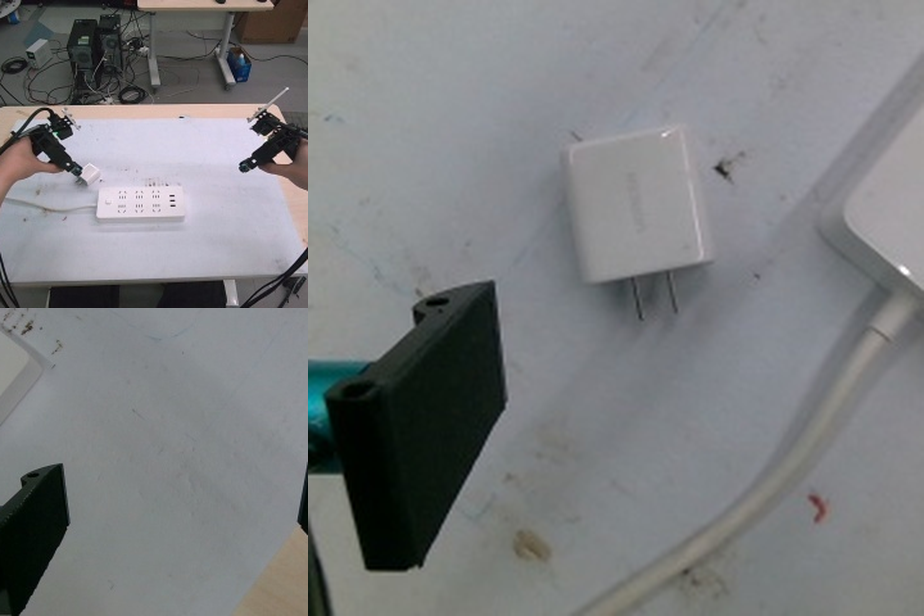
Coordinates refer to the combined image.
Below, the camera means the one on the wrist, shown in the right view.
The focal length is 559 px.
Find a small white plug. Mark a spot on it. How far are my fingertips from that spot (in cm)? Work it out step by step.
Where the fingertips would meet: at (715, 344), depth ≈ 11.4 cm
Small white plug: at (637, 201), depth ≈ 18.9 cm
Forward = object depth - fingertip depth = 18.9 - 11.4 = 7.5 cm
Right of the fingertips ≈ -2.0 cm
Down from the fingertips ≈ -4.4 cm
Straight-line distance = √(forward² + right² + down²) = √(7.5² + (-2.0)² + (-4.4)²) = 8.9 cm
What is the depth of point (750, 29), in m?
0.215
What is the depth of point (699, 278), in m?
0.215
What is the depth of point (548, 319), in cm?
21.5
